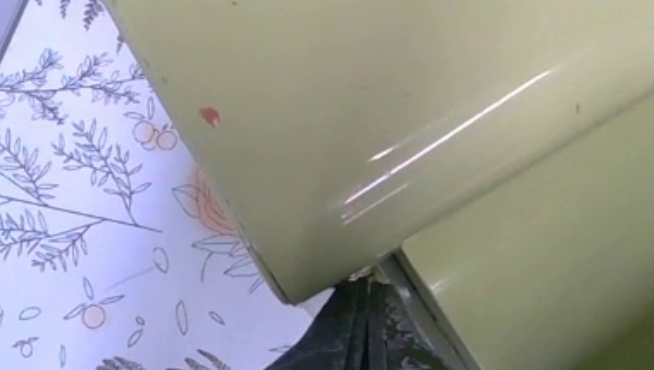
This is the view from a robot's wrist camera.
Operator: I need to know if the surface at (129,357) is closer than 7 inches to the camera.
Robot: no
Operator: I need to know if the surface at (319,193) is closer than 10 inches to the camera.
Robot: yes
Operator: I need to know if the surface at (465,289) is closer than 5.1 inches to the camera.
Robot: no
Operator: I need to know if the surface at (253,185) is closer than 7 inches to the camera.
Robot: yes
